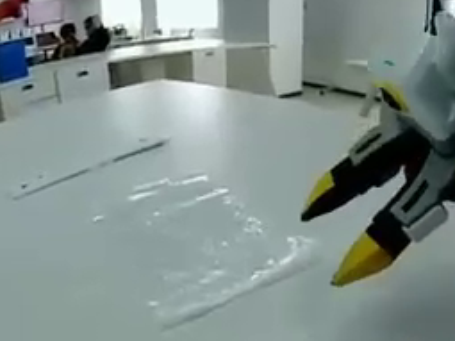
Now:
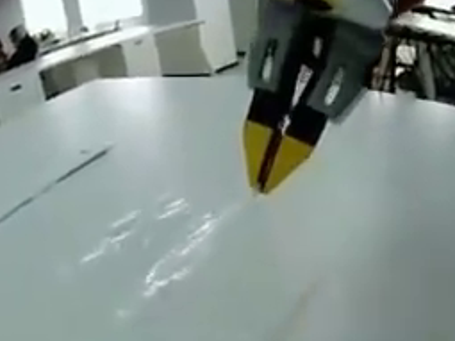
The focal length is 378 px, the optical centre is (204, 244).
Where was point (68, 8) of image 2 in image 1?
[145, 7]
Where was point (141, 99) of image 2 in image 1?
[204, 105]
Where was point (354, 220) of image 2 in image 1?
hidden
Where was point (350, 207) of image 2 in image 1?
hidden
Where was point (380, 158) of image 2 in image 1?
hidden
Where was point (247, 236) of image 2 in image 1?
[285, 248]
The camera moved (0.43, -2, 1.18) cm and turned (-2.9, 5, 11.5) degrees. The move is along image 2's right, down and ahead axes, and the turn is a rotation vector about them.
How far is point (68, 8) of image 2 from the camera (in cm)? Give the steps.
Match in image 1: (145, 7)
Lens distortion: too large to triangulate
Depth ≈ 509.3 cm
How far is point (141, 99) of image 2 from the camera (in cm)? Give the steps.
Match in image 1: (204, 105)
Lens distortion: too large to triangulate
Depth ≈ 87.3 cm
